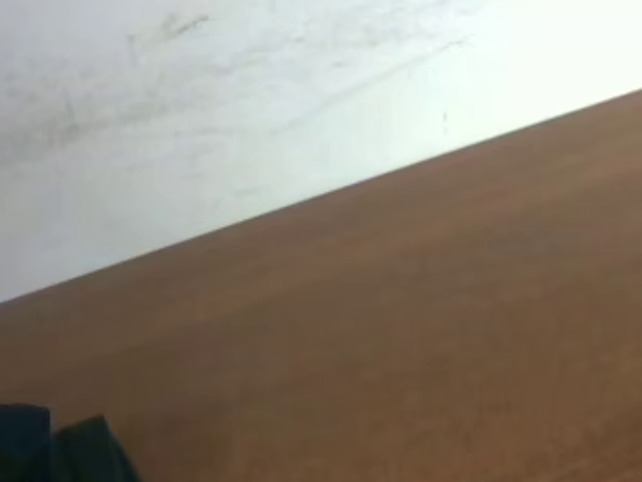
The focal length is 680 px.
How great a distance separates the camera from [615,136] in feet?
1.783

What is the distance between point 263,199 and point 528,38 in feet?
0.902

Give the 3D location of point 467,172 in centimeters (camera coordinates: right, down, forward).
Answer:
(12.6, -5.9, 57.5)

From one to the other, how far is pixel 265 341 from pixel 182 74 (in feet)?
0.810

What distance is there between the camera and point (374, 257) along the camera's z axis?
503 mm

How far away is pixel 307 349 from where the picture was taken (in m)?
0.431

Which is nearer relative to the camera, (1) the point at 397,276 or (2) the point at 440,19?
(1) the point at 397,276

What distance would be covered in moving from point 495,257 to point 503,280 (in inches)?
1.15

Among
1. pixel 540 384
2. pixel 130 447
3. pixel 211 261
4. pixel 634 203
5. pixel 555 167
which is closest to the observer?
pixel 540 384

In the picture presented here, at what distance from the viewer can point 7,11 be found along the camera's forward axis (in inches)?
21.92

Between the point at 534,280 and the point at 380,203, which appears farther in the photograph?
the point at 380,203

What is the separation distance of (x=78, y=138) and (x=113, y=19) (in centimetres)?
10.1

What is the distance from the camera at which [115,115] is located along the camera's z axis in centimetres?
59.5

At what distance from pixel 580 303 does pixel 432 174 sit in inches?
9.51

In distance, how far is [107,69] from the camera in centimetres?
57.9

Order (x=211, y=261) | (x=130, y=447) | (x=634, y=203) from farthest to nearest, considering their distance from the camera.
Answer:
(x=211, y=261)
(x=634, y=203)
(x=130, y=447)

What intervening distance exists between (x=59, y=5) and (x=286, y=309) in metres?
0.286

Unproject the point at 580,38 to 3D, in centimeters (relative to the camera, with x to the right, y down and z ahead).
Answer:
(23.2, -18.2, 59.0)

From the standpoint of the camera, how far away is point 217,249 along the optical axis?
23.84 inches

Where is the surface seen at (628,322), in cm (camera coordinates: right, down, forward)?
(16.8, 4.4, 34.9)

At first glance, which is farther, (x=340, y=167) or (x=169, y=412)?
(x=340, y=167)

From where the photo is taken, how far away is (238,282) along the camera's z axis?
0.540 metres

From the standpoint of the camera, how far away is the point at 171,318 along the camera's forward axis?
0.525 m
